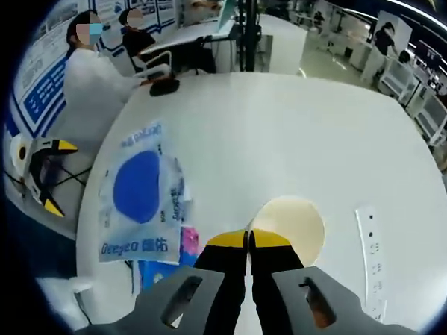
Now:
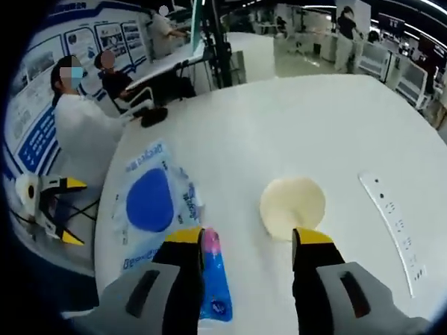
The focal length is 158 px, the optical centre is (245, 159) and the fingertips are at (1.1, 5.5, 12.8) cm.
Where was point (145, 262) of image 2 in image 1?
[122, 254]
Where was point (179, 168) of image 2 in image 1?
[174, 158]
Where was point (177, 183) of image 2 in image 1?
[168, 175]
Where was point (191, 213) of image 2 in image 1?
[174, 213]
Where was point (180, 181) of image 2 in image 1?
[171, 173]
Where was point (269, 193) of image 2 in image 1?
[266, 212]
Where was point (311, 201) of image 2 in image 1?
[309, 230]
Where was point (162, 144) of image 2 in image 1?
[162, 125]
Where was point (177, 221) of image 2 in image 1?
[159, 218]
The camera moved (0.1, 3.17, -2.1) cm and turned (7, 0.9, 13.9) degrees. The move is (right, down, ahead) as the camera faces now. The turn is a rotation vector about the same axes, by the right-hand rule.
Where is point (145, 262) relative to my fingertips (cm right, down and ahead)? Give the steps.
In image 1: (122, 254)
Lens distortion: too large to triangulate
Estimated depth ~ 10.4 cm
Right of the camera ~ -9.6 cm
Down from the camera ~ 9.9 cm
Offset = (right, down, depth) - fingertips = (-9.6, 9.9, 10.4) - (1.1, 5.5, 12.8) = (-10.7, 4.4, -2.4) cm
If I closed now, would that point be between the fingertips? no
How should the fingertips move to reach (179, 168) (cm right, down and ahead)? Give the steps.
In image 1: (174, 158)
Lens distortion: small
Corrected for the turn = (174, 158) rotated by (-7, -0.9, -13.9) degrees = (174, 195)
Parallax in y = 195 - 168 = 27 px
Pixels from centre = 195 - 159 = 36 px
Depth = (focal length * move down - pixels from centre * move ahead) / parallax = (158 * 3.17 - 36 * (-2.1)) / 27 = (500.86 - (-75.6)) / 27 = 576.46 / 27 = 21.4 cm
Right of the camera ~ -9.5 cm
Down from the camera ~ 1.4 cm
Offset = (right, down, depth) - fingertips = (-9.5, 1.4, 21.4) - (1.1, 5.5, 12.8) = (-10.6, -4.1, 8.6) cm
If I closed now, would that point be between the fingertips? no
